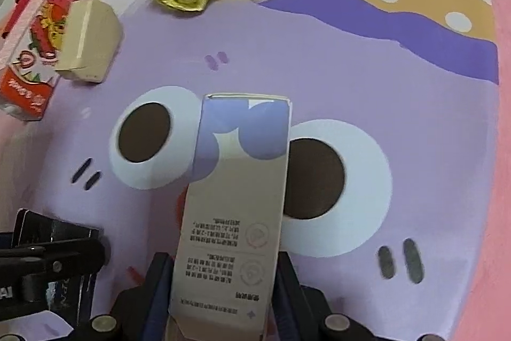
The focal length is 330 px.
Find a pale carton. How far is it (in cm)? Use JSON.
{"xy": [236, 222], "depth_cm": 10.5}
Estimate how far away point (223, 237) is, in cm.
10.6
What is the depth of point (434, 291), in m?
0.122
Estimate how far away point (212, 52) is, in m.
0.209
